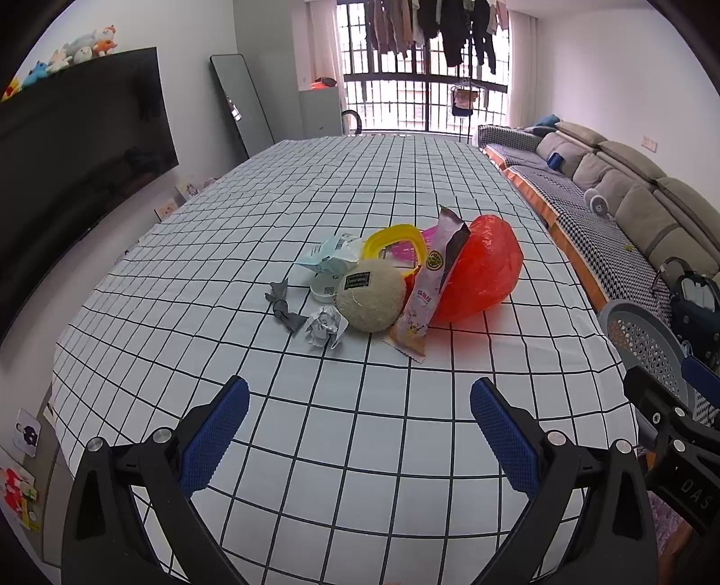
Can you estimate how far the surface at (357, 101) is from the surface at (556, 436)?
Answer:
168 in.
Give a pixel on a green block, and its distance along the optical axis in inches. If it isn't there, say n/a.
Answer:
n/a
